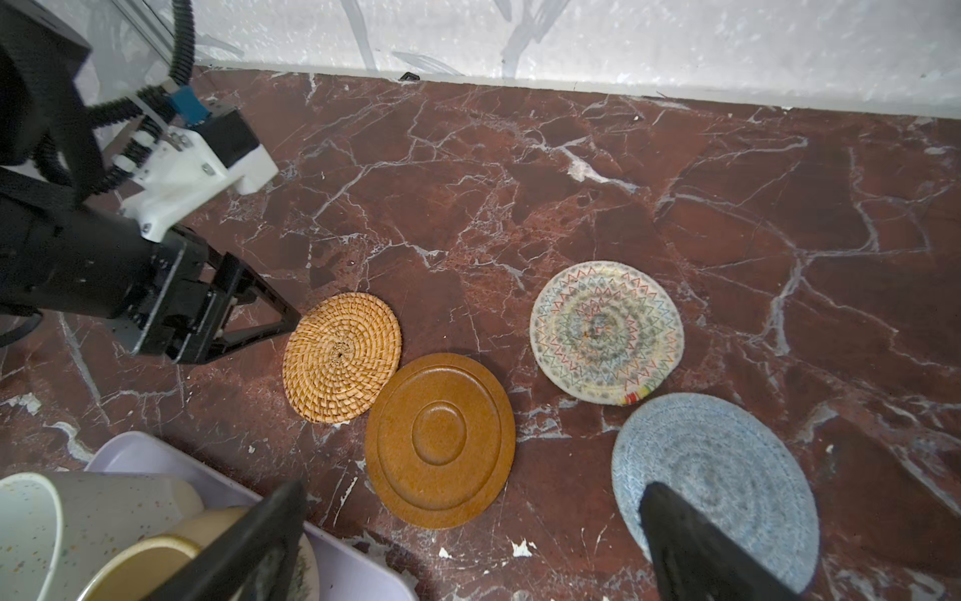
Prompt: To bring the white cup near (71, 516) within the gripper's grasp, should the gripper travel toward the camera image's right side?
Response: no

Prompt: For the white cup to come late in a sideways sweep across the picture, which side should the sweep start on, right or left?
Response: right

Prompt: To push the grey-blue coaster near (692, 443) off the nearer of the photo's left and right edges, which side of it do I poke, left or right?
Response: left

